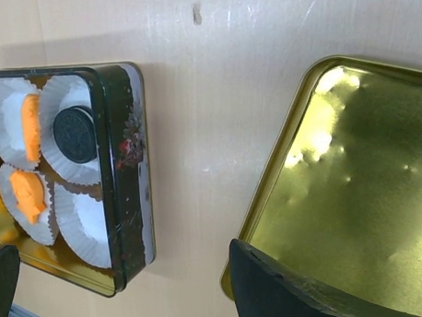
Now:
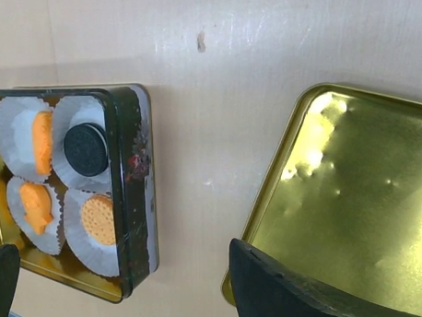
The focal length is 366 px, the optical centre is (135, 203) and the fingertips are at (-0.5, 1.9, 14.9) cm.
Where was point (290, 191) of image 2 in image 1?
[295, 178]
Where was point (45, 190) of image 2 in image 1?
[37, 177]
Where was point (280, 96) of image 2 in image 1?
[285, 72]
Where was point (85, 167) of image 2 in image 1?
[76, 153]
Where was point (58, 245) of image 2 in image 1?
[51, 236]
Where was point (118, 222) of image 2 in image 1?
[109, 212]
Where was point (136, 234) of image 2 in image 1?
[130, 225]
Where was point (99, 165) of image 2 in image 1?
[91, 151]
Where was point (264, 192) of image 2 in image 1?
[266, 179]
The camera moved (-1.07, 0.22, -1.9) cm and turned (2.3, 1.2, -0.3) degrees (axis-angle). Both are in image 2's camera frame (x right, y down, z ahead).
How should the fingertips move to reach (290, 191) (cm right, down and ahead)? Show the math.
Match in image 1: (295, 178)
Lens distortion: small
With the camera's turn undone = (295, 178) rotated by (-2.3, -1.2, 0.3) degrees = (286, 194)
Shift in x = 286 − 290 = -4 px, too small to triangulate
Depth ≈ 23.9 cm
Right of the camera = (x − centre x) × depth / focal length = (290 − 135) × 23.9 / 366 = 10.1 cm
Down from the camera = (y − centre y) × depth / focal length = (191 − 203) × 23.9 / 366 = -0.8 cm
Offset = (right, down, depth) − fingertips = (10.1, -0.8, 23.9) − (-0.5, 1.9, 14.9) = (10.6, -2.7, 9.0) cm
Would the fingertips close on that exact spot? no
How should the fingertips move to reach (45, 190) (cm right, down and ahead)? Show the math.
Match in image 1: (37, 177)
Lens distortion: small
With the camera's turn undone = (37, 177) rotated by (-2.3, -1.2, 0.3) degrees = (29, 191)
Shift in x = 29 − 45 = -16 px
Pixels from centre = 29 − 135 = -106 px
Depth = (focal length × move right − pixels from centre × move ahead) / shift = (366 × (-1.07) − (-106) × (-1.9)) / (-16) = (-391.62 − 201.4) / (-16) = -593.02 / (-16) = 37.1 cm
Right of the camera = (x − centre x) × depth / focal length = (45 − 135) × 37.1 / 366 = -9.1 cm
Down from the camera = (y − centre y) × depth / focal length = (190 − 203) × 37.1 / 366 = -1.3 cm
Offset = (right, down, depth) − fingertips = (-9.1, -1.3, 37.1) − (-0.5, 1.9, 14.9) = (-8.6, -3.2, 22.2) cm
Would the fingertips close on that exact spot? no
